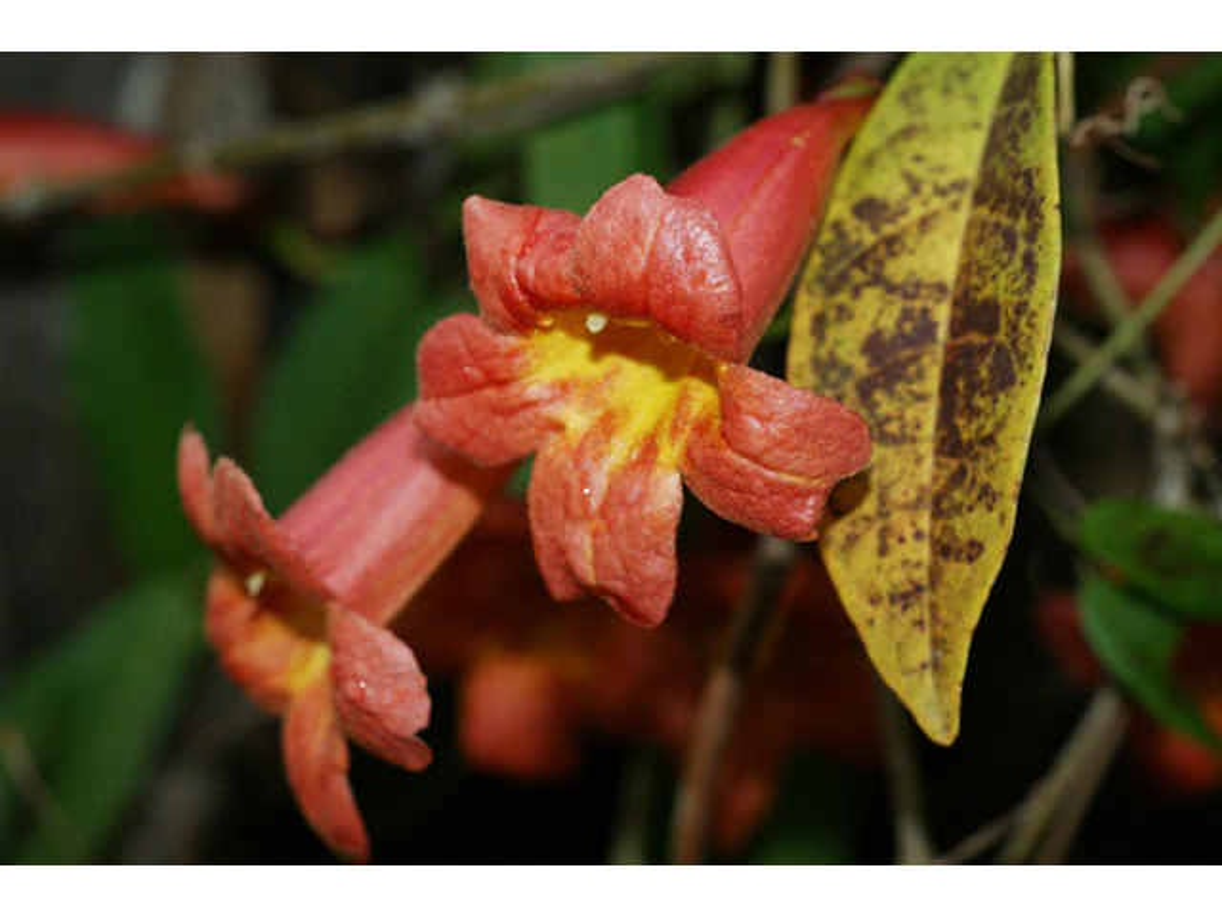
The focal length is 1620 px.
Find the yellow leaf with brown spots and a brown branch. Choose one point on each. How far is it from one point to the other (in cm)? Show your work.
Yellow leaf with brown spots: pixel (932, 352), depth ≈ 10.4 cm
Brown branch: pixel (904, 780), depth ≈ 14.1 cm
Difference in the image plane ≈ 3.5 cm
Depth difference = 14.1 - 10.4 = 3.7 cm
Straight-line distance = sqrt(difference in the image plane^2 + depth difference^2) = sqrt(3.5^2 + 3.7^2) = 5.1 cm
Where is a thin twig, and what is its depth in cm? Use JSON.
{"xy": [724, 702], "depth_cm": 13.0}
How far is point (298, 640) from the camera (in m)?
0.129
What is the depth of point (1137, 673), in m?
0.134
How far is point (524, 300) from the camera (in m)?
0.102
